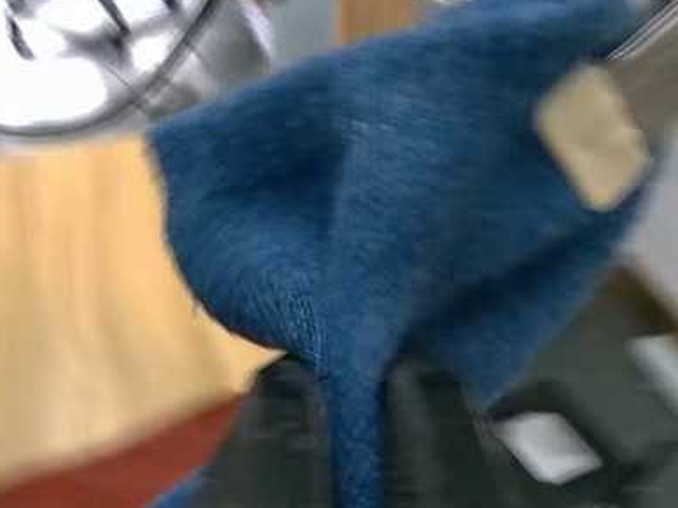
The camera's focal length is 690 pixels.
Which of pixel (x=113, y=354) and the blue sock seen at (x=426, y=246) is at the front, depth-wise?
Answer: blue sock seen at (x=426, y=246)
